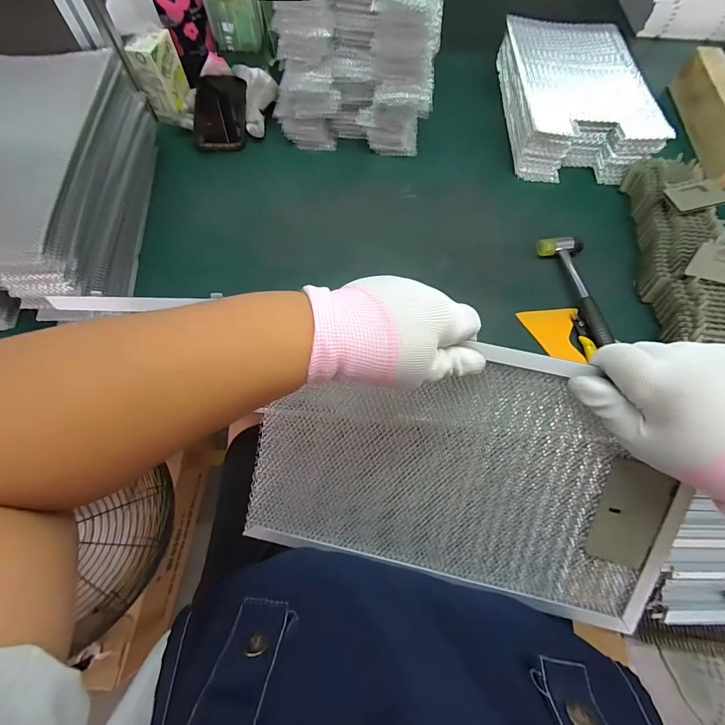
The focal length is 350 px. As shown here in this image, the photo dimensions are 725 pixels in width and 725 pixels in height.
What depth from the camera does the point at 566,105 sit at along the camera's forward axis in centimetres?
54.6

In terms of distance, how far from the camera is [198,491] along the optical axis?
1.006m

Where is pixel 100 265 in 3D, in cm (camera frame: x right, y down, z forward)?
(-31.0, -11.4, 41.4)

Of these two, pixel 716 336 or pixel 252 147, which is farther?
pixel 252 147

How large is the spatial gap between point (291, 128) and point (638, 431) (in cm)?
61.3

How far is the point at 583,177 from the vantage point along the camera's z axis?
23.00 inches

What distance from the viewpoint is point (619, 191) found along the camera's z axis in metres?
0.571

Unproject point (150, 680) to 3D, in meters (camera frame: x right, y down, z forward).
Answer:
(-0.105, 0.157, 0.173)

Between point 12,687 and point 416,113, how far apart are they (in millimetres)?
645

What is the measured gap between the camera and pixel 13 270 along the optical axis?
14.64 inches

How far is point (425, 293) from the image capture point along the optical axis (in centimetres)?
23.2

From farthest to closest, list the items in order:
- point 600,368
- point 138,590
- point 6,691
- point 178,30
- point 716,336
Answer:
point 138,590 → point 178,30 → point 716,336 → point 600,368 → point 6,691

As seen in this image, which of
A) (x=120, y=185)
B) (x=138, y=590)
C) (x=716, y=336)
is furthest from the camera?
(x=138, y=590)

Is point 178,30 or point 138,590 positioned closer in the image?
point 178,30

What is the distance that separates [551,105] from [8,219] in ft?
2.802

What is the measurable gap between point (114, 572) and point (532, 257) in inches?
34.90

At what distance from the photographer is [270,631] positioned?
0.186m

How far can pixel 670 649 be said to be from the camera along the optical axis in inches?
23.19

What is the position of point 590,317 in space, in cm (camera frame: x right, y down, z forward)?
(29.9, -5.9, 45.7)

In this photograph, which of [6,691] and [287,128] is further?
[287,128]

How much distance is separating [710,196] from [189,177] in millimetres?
746

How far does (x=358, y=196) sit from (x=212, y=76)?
0.360m

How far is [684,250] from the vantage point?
0.454m
